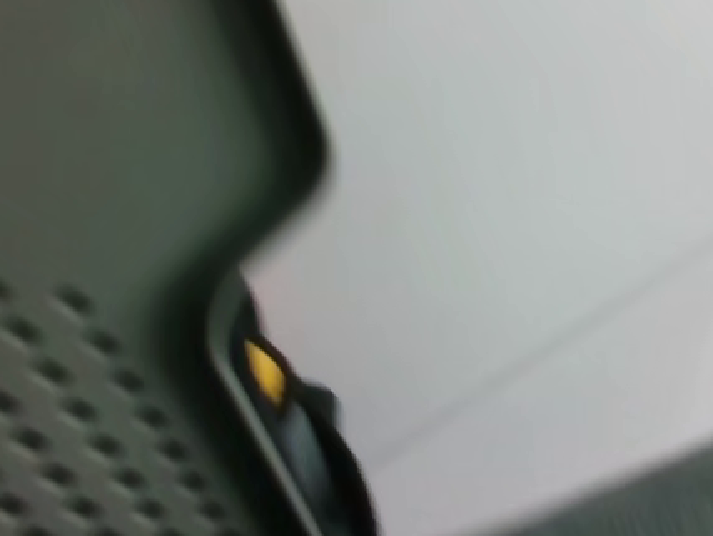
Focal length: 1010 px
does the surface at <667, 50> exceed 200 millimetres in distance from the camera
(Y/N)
Y
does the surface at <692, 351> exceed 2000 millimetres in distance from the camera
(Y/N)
N
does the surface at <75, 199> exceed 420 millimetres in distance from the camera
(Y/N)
N
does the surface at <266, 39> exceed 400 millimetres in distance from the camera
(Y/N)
N
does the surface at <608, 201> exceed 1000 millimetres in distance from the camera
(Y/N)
N
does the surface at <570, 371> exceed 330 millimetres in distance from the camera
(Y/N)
Y
